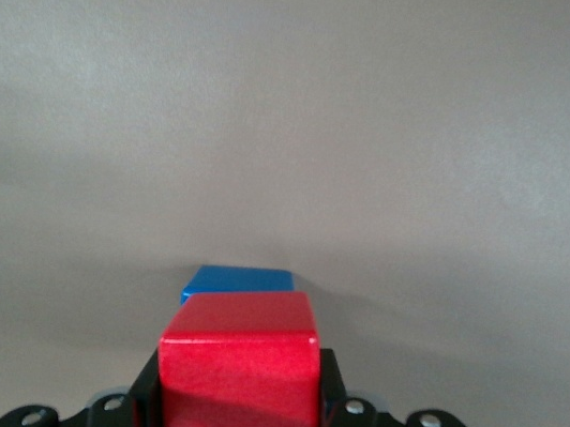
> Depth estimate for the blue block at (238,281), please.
20.2 centimetres.
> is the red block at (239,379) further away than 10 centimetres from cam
Yes.
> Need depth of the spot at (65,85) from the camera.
21.3 centimetres.
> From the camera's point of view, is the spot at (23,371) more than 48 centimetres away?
No.
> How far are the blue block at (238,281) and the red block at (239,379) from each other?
7.8 centimetres.
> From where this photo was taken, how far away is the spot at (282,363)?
12.7 centimetres.
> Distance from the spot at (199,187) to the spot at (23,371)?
14.6 centimetres.
